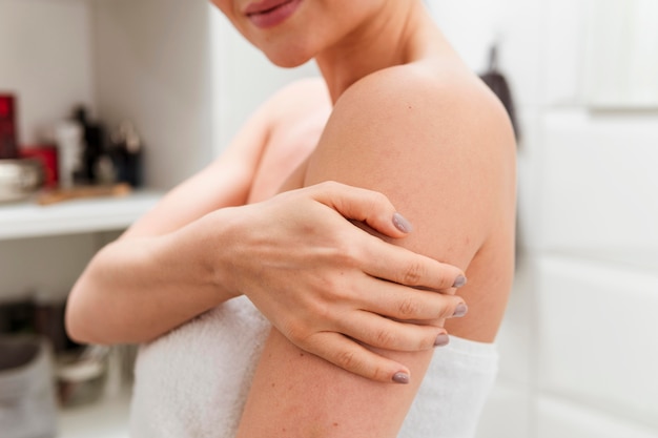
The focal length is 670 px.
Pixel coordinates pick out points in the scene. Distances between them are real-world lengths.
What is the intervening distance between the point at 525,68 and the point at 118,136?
0.85 meters

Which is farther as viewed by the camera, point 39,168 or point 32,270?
point 32,270

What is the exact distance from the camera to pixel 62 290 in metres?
1.53

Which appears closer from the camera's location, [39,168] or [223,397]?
[223,397]

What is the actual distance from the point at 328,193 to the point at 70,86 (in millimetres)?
1278

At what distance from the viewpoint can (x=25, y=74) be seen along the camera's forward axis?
145cm

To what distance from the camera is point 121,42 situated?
4.75 feet

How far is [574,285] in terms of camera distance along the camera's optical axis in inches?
43.3

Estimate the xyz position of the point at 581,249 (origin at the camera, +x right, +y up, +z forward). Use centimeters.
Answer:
(41, -5, 109)

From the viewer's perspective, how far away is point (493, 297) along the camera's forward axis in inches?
21.7

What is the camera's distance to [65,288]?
1.54 m

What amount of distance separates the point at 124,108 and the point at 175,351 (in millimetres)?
1000

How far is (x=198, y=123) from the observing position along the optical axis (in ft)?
4.09

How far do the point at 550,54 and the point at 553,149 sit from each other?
0.16 meters

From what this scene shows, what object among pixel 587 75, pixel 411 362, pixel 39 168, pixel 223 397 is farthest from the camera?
pixel 39 168

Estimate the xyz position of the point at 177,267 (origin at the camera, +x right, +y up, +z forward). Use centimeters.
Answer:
(-12, -4, 54)

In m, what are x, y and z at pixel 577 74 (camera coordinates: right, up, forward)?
(0.40, 0.23, 1.07)

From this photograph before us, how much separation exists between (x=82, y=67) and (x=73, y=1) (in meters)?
0.15

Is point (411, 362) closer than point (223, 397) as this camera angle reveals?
Yes

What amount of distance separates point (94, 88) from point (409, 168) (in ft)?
4.27

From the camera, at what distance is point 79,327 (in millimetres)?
702

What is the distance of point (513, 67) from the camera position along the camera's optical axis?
1146 mm

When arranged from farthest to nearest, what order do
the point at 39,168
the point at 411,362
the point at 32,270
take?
the point at 32,270 → the point at 39,168 → the point at 411,362
